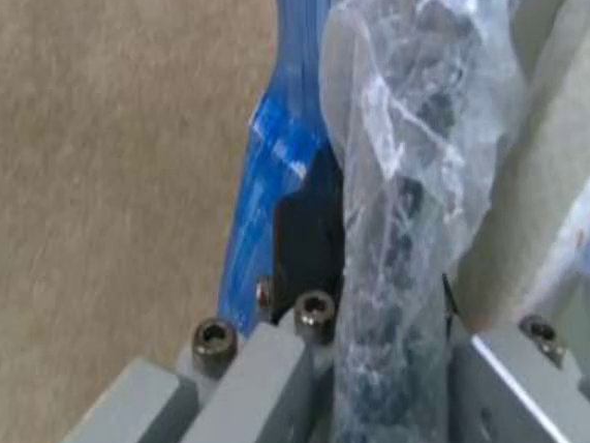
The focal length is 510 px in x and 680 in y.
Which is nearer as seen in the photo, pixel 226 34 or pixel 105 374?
pixel 105 374

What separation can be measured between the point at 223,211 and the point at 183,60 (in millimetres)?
110

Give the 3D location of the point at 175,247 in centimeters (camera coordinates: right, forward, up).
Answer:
(-9.8, 41.4, -1.6)

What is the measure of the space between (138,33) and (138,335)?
0.197m

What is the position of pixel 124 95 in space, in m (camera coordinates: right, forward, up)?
(-0.146, 0.427, 0.081)

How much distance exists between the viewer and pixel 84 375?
1.256 ft

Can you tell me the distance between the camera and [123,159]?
0.417 meters

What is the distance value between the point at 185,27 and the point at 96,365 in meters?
0.229

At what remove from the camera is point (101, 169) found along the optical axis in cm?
41.2

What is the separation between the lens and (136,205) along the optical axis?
41.3 centimetres

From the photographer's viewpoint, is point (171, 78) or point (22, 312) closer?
point (22, 312)

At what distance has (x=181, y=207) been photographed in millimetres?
420

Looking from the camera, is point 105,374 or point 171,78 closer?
point 105,374

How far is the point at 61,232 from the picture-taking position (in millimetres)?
398

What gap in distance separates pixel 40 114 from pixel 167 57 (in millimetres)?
111

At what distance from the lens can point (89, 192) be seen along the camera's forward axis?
1.337 feet

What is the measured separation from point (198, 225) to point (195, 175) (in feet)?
0.107

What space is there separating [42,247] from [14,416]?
94 millimetres

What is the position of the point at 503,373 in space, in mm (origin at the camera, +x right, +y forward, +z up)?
(35, 86, -19)

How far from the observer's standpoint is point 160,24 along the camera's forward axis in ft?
1.464

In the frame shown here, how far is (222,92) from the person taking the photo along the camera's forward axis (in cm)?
44.6
